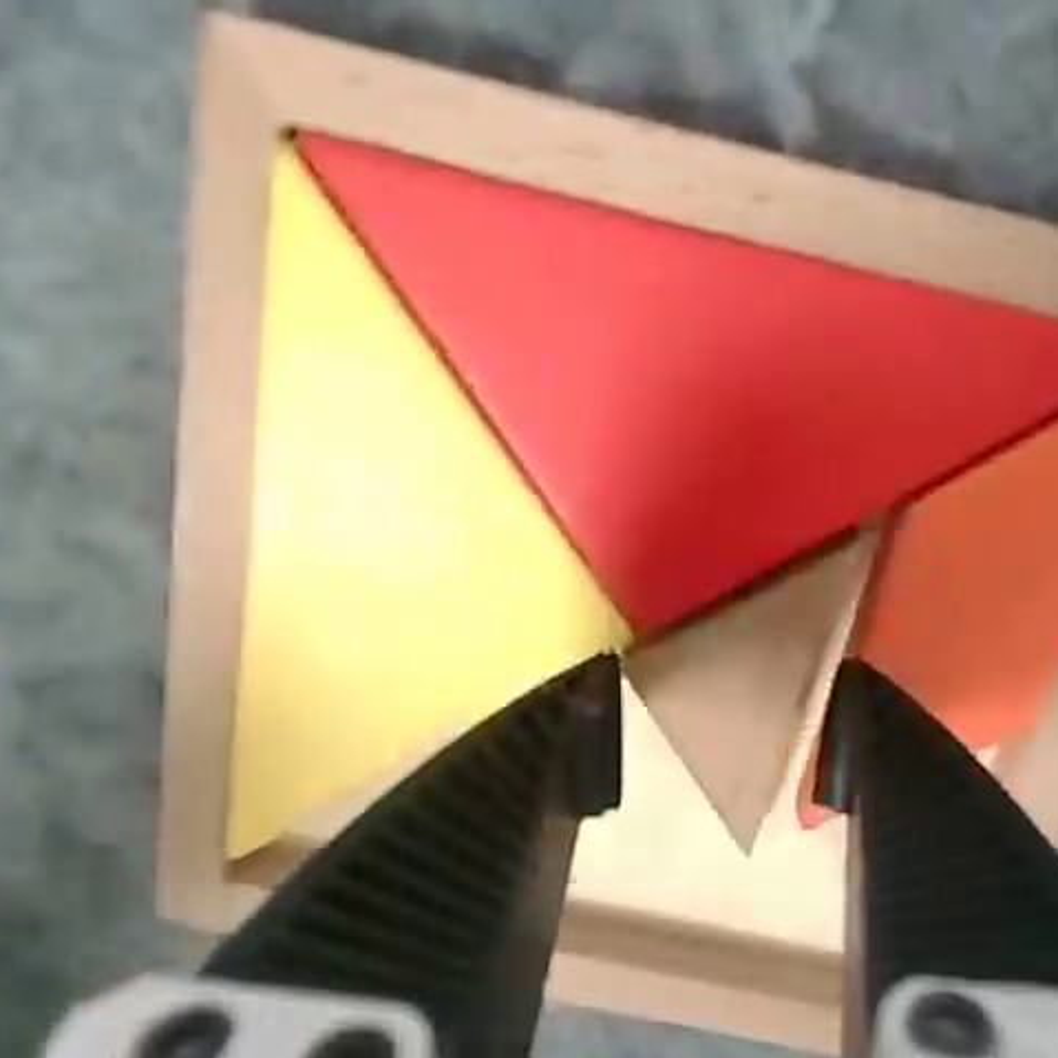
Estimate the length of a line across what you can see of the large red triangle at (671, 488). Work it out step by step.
Physical size ≈ 4.8 cm
Edge pixels: (636, 629), (733, 239)
Size in pixels = √((733 − 636)² + (629 − 239)²) = 402 px
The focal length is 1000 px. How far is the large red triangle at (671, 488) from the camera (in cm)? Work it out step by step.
Distance = focal length × physical size ÷ size in pixels = 1000 × 4.8 ÷ 402 = 11.9 cm
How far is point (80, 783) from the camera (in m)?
0.152
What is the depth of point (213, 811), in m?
0.140
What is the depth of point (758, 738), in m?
0.126
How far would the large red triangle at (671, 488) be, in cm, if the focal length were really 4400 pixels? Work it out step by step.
Distance = focal length × physical size ÷ size in pixels = 4400 × 4.8 ÷ 402 = 52.5 cm
